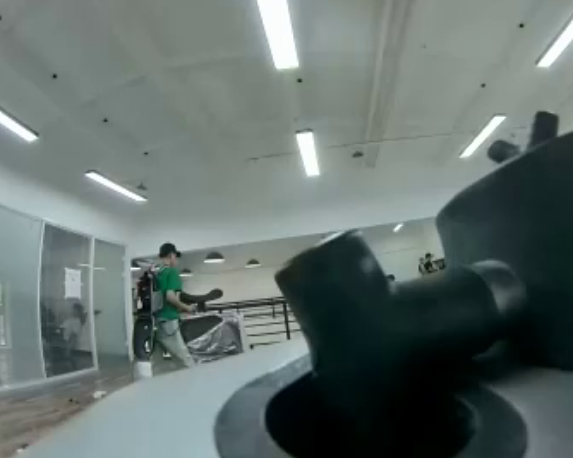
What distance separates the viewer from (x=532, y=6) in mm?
1294

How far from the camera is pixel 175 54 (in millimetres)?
2737

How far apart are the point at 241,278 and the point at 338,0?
622.1 cm

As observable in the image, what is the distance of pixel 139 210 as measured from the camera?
588.2 cm

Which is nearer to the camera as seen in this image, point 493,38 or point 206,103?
point 493,38

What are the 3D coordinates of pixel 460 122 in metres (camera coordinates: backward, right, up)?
(-3.459, 2.870, 1.801)

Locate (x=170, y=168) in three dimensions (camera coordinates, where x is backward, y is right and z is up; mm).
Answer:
(-5247, -2397, 1170)

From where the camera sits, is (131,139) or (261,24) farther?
(131,139)

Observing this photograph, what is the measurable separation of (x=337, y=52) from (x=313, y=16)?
55.3cm

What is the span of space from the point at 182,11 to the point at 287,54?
1473 mm

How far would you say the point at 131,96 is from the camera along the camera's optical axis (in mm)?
3352

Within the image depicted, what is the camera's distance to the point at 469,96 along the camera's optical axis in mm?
2850

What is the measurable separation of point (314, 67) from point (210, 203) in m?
3.633

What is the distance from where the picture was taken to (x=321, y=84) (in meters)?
3.148

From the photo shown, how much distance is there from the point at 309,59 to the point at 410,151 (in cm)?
282.3

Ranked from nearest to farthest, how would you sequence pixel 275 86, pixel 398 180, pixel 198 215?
1. pixel 275 86
2. pixel 398 180
3. pixel 198 215

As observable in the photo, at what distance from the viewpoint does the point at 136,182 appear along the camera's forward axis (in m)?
5.293

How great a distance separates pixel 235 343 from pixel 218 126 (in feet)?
10.999

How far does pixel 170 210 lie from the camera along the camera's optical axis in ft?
18.855

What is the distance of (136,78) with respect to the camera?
304.0cm

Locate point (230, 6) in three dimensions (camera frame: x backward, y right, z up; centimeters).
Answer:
(-215.4, -70.5, 221.7)

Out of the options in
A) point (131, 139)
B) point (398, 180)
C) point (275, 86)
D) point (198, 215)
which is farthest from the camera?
point (198, 215)

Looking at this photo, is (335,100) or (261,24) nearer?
(261,24)
